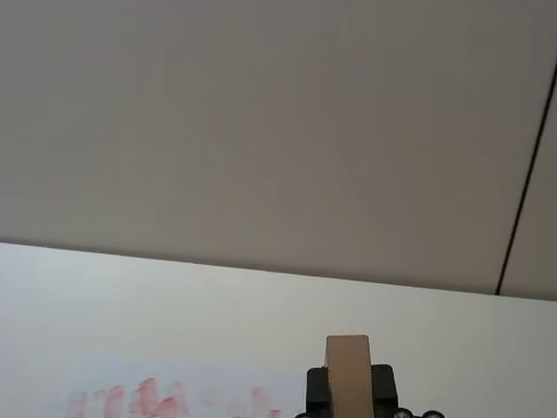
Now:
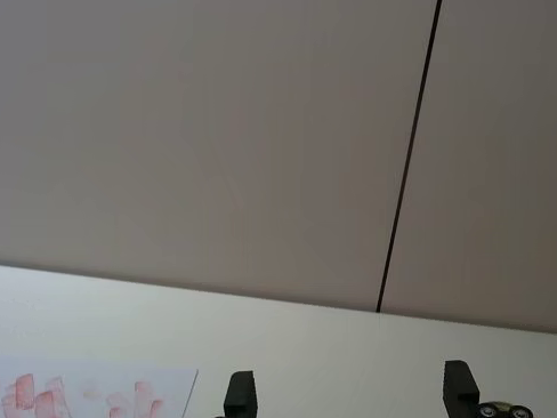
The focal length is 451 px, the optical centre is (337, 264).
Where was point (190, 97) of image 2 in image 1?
[289, 75]
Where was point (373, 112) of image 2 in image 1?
[503, 73]
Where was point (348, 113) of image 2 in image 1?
[472, 77]
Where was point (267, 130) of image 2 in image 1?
[376, 105]
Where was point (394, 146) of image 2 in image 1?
[527, 112]
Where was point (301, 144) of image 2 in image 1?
[415, 118]
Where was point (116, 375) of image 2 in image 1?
[233, 380]
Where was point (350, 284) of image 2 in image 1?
[468, 270]
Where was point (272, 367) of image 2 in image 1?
hidden
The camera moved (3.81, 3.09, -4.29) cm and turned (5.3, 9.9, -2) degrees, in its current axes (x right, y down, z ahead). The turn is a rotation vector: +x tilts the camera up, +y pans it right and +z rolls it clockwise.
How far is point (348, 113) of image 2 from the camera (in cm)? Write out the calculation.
Same point in image 1: (472, 77)
Lens distortion: small
With the camera's turn undone = (472, 77) rotated by (-5.3, -9.9, 2) degrees = (393, 133)
Disparity in x = 393 - 348 = 45 px
Pixels from centre = 393 - 337 = 56 px
Depth = (focal length * move right - pixels from centre * move ahead) / disparity = (451 * 3.81 - 56 * (-4.29)) / 45 = (1718.31 - (-240.24)) / 45 = 1958.55 / 45 = 43.5 cm
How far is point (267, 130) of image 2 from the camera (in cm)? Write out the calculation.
Same point in image 1: (376, 105)
Lens distortion: small
With the camera's turn undone = (376, 105) rotated by (-5.3, -9.9, 2) degrees = (303, 151)
Disparity in x = 303 - 267 = 36 px
Pixels from centre = 303 - 337 = -34 px
Depth = (focal length * move right - pixels from centre * move ahead) / disparity = (451 * 3.81 - (-34) * (-4.29)) / 36 = (1718.31 - 145.86) / 36 = 1572.45 / 36 = 43.7 cm
